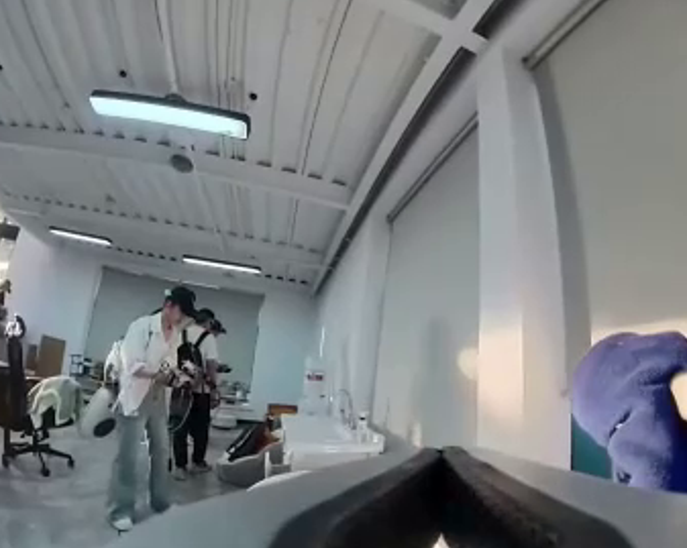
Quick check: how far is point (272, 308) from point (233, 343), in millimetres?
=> approximately 815 millimetres
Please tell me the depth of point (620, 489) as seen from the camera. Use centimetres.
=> approximately 4.2 centimetres
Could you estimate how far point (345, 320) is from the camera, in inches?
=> approximately 115.9 inches
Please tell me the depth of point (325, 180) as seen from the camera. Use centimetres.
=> approximately 293.7 centimetres
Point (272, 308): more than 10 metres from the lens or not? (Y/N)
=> N
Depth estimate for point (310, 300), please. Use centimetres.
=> approximately 495.7 centimetres
